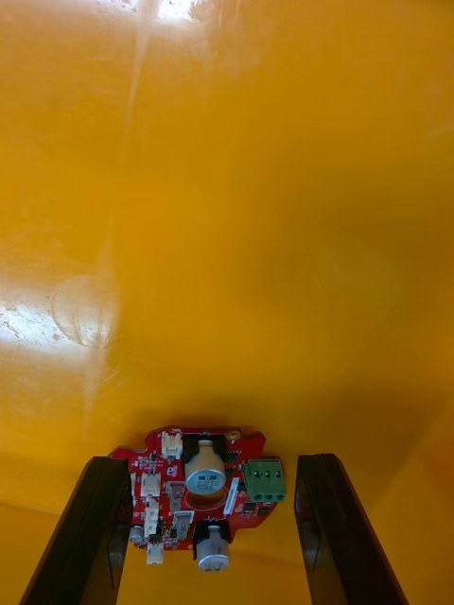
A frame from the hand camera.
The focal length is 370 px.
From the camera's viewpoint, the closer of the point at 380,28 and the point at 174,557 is the point at 380,28.
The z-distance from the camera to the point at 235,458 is 156 mm.
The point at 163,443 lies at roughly 146 mm from the camera.
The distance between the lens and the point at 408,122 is 106 mm.
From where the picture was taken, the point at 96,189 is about 118 mm away.
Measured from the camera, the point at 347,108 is 105 mm away.
